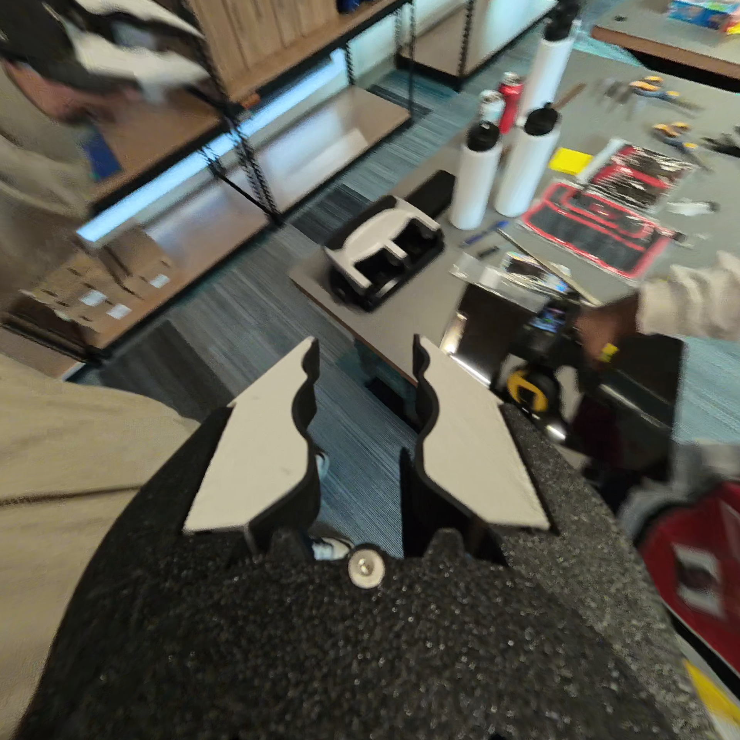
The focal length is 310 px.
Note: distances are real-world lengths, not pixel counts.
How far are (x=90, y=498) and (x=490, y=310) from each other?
0.692m

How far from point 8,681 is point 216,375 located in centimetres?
152.1

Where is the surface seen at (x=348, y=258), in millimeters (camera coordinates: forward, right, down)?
(678, -47, -243)

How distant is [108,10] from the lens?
270 millimetres

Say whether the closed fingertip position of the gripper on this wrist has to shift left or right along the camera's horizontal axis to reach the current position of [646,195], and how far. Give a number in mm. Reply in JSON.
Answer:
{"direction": "right", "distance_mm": 661}

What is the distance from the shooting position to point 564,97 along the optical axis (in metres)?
0.923

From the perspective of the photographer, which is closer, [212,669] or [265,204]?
[212,669]

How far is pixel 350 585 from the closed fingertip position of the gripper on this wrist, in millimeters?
114

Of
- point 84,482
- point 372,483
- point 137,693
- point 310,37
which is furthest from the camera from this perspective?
point 310,37

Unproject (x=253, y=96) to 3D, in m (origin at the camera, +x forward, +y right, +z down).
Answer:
(1.391, -0.524, -1.225)

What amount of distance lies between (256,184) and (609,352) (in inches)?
73.23

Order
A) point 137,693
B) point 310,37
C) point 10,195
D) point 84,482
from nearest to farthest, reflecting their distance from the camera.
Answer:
point 137,693
point 84,482
point 10,195
point 310,37

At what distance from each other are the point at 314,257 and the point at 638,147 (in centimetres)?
88.6

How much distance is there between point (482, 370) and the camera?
623mm

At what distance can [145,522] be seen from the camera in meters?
0.062

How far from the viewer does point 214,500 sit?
6.6 cm

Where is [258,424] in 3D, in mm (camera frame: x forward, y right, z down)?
(86, -31, 15)

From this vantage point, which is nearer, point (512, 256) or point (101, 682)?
point (101, 682)

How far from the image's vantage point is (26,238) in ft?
1.170

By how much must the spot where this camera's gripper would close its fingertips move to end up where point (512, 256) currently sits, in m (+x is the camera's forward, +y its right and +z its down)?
(0.570, 0.332, -0.248)

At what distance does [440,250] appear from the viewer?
737 millimetres

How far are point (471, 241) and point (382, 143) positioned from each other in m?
1.802

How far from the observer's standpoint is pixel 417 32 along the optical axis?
244.7 cm

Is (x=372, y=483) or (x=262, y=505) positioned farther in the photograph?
(x=372, y=483)

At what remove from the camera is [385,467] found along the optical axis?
51.93 inches

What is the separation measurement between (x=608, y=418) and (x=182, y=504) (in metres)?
0.688

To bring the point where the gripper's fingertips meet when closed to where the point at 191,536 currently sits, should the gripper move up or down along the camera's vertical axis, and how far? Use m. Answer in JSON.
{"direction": "down", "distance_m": 0.047}
